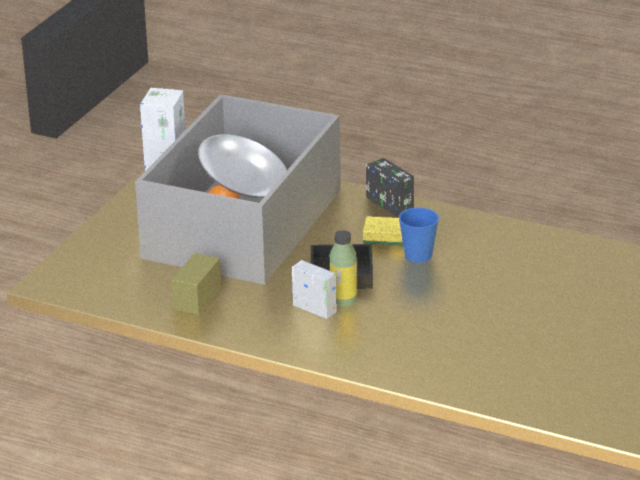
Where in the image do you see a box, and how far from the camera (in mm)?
[389, 186], 4032 mm

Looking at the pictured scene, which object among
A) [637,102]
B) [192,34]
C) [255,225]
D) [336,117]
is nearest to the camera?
[255,225]

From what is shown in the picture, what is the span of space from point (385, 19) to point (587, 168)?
1.107 m

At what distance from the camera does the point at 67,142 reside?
5.801 m

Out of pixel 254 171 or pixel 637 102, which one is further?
pixel 637 102

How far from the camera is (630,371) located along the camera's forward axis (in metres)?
3.583

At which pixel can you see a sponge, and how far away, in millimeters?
(382, 231), 3949 millimeters

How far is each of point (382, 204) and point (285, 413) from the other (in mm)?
788

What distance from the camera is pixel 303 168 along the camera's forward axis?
3923 mm

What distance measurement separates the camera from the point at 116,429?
4.636m

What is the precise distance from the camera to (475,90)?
6.029 metres

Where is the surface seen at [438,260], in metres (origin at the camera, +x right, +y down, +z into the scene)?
(0.226, 0.039, 3.908)

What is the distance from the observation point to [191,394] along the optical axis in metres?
4.746

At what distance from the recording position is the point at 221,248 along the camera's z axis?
3844 mm

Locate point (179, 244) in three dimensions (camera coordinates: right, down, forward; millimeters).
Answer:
(-266, 9, 3879)

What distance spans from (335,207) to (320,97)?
6.419 ft

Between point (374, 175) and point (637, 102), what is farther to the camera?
point (637, 102)

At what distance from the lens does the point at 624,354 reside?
11.903ft

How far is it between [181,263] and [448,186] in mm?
1769
